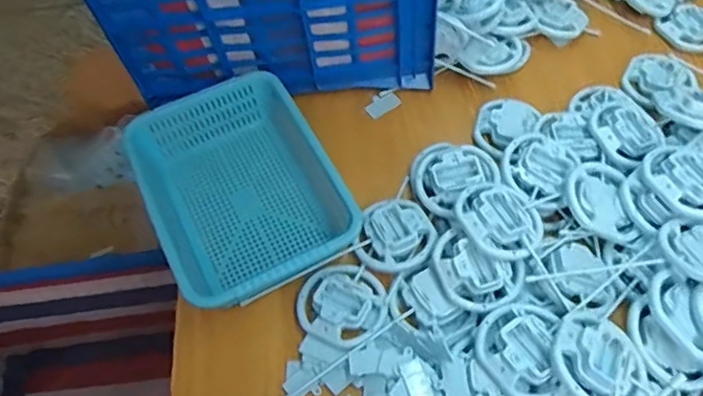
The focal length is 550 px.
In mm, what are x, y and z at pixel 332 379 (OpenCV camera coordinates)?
(-21, 201, 615)

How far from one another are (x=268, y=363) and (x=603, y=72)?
26.70 inches

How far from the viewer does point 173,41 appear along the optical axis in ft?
2.418

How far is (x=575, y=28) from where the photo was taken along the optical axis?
85.2 centimetres

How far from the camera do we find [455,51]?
0.805 meters

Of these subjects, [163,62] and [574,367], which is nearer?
[574,367]

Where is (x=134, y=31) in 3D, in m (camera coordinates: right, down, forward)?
(-0.281, -0.215, 0.714)

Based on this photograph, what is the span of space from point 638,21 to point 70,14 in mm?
2089

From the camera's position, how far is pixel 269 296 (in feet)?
2.225

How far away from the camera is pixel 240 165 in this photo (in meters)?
0.770

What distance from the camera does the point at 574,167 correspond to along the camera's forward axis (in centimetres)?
68.3

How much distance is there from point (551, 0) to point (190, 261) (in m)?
0.675

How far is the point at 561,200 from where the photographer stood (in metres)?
0.687

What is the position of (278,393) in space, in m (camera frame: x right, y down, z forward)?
(-0.081, 0.216, 0.613)

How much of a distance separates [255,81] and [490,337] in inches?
17.65

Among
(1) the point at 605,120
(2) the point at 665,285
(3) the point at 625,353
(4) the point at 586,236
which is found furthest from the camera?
(1) the point at 605,120

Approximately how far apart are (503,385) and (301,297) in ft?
0.819

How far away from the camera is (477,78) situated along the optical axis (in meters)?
0.824

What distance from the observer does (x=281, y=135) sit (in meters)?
0.788

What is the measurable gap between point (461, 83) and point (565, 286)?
1.162ft

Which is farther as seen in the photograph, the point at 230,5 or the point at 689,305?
the point at 230,5

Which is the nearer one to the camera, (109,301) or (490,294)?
(490,294)

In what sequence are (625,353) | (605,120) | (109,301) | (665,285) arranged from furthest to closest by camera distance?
(109,301) > (605,120) > (665,285) > (625,353)
